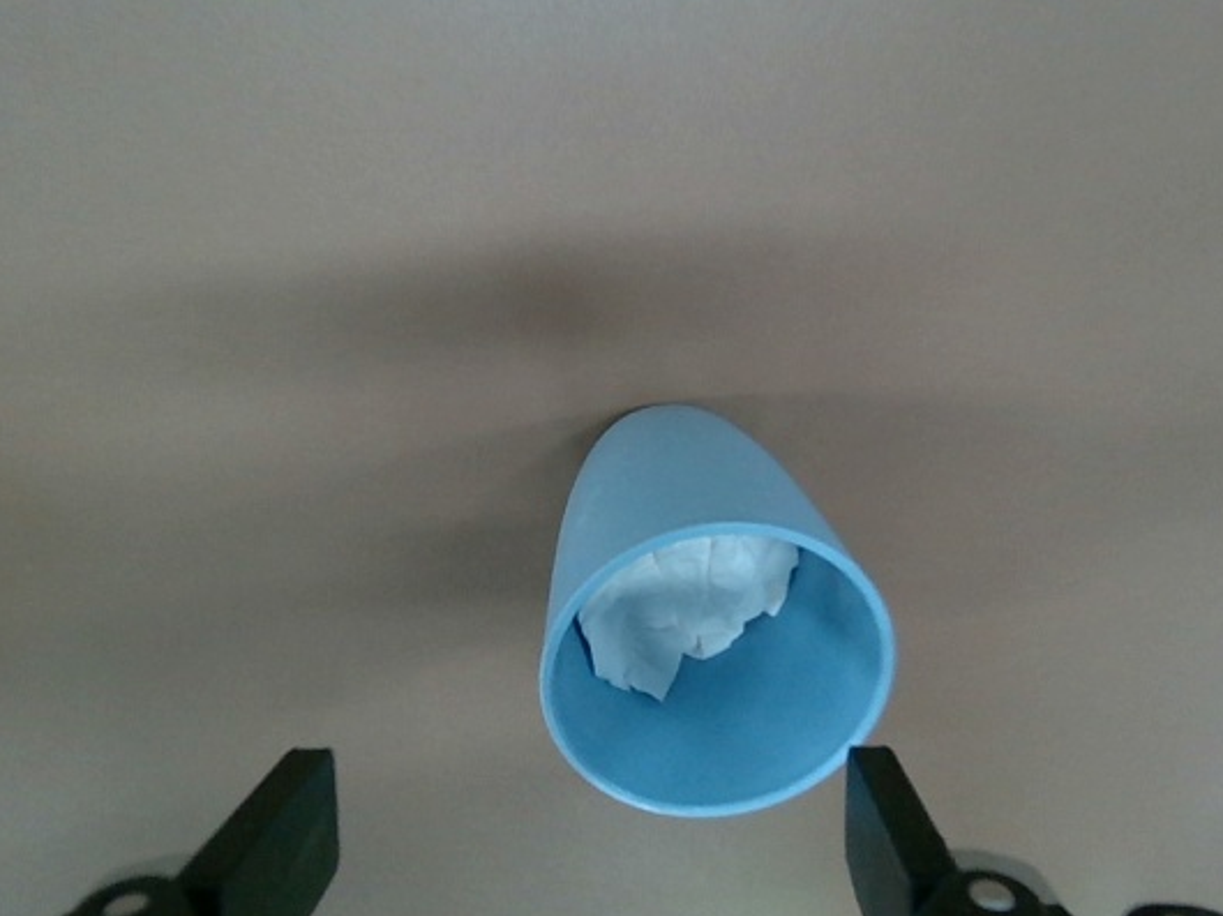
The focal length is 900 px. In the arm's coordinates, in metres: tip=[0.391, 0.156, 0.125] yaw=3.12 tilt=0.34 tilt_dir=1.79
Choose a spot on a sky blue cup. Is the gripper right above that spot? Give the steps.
Sky blue cup: at (762, 721)
Going straight down, the gripper lands at: (578, 460)
Gap right in the picture ≈ 0.044 m
Gap up in the picture ≈ -0.039 m
Picture right, in the arm's axes = (cos(yaw), sin(yaw)) = (cos(3.12), sin(3.12)) = (-1.000, 0.022)
Picture up, in the arm's axes = (-sin(yaw), cos(yaw)) = (-0.022, -1.000)
Move = gap right × picture right + gap up × picture up = 0.044 × (-1.000, 0.022) + (-0.039) × (-0.022, -1.000) = (-0.043, 0.040) m
New position = tip + move = (0.391, 0.156) + (-0.043, 0.040) = (0.348, 0.196) m
Length of the move = √((-0.043)² + 0.040²) = 0.059 m
Lined up (within 0.02 m)? 0.059 ≥ 0.02, so no
